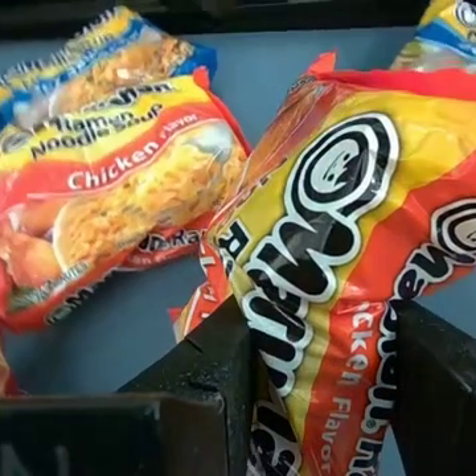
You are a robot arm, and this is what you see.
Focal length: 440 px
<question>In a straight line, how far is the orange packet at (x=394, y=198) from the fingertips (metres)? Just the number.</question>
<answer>0.045</answer>
